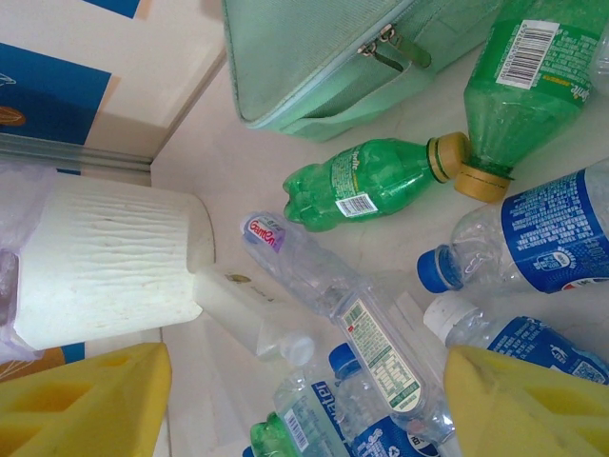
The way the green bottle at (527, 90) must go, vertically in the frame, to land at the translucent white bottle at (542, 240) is down.
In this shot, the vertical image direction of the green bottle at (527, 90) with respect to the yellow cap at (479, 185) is up.
